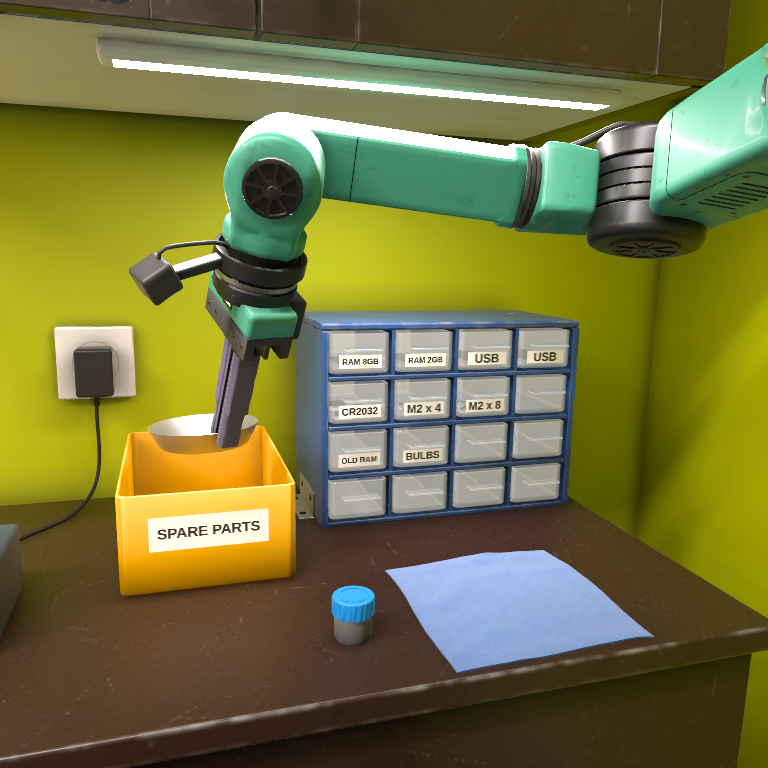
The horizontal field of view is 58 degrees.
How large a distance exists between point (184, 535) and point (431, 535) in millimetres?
263

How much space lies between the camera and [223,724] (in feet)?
1.440

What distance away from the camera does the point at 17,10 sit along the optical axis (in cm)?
45.3

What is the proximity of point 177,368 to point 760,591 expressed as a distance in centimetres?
76.6

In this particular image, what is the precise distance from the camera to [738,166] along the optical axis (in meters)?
0.397

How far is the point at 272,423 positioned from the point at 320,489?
0.585ft

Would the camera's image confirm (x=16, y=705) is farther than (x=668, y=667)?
No

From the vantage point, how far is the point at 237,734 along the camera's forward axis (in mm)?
443

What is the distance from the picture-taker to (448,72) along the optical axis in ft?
1.899

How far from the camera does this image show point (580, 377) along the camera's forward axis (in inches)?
39.82

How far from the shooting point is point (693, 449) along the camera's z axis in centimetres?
96.6

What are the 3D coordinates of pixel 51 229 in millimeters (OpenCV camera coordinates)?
(-370, -172, 777)

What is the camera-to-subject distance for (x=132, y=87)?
0.658 m

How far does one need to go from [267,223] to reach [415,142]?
138 millimetres

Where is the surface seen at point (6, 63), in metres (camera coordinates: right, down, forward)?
(-0.314, -0.266, 0.581)

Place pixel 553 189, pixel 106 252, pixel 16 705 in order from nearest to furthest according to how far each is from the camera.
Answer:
pixel 16 705 → pixel 553 189 → pixel 106 252

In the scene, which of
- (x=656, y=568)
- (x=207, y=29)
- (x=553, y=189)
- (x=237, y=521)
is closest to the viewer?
(x=207, y=29)

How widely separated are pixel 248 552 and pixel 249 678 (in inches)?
5.64

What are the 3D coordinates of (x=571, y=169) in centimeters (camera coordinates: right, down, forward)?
(14.1, -16.2, 52.6)

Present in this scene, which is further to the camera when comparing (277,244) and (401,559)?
(401,559)

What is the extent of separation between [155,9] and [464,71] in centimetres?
24.6

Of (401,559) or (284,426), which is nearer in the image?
(401,559)

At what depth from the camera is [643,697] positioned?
0.553m
